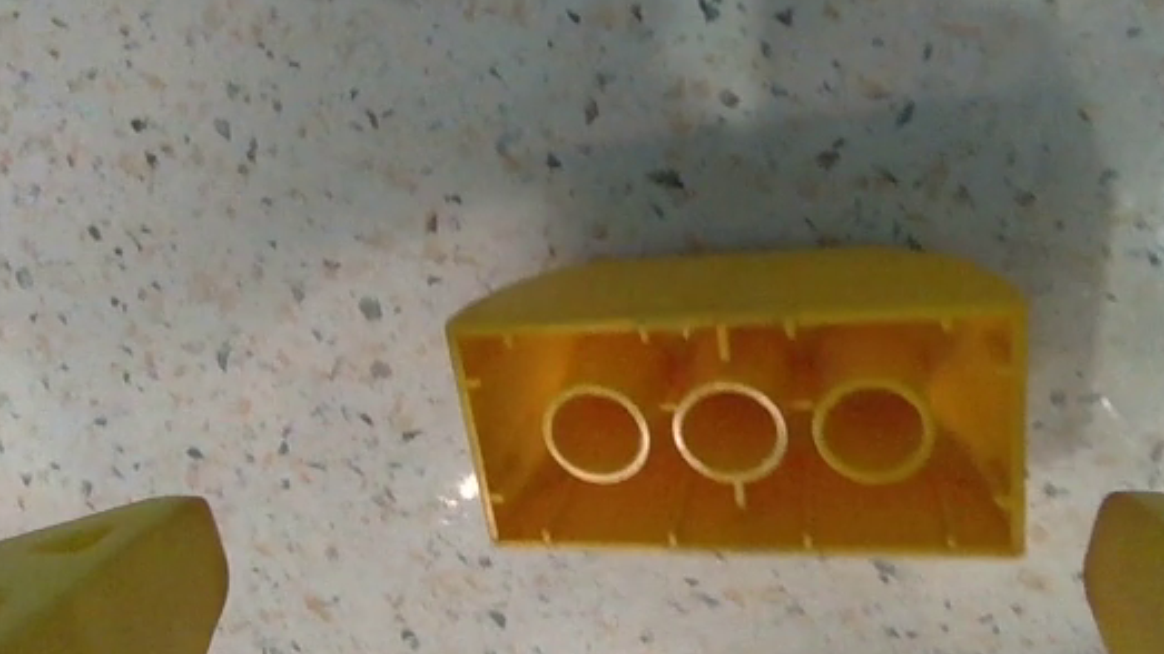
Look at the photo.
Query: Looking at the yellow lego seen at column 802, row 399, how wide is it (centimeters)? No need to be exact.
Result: 4 cm
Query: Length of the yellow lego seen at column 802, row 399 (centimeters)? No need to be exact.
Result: 6 cm
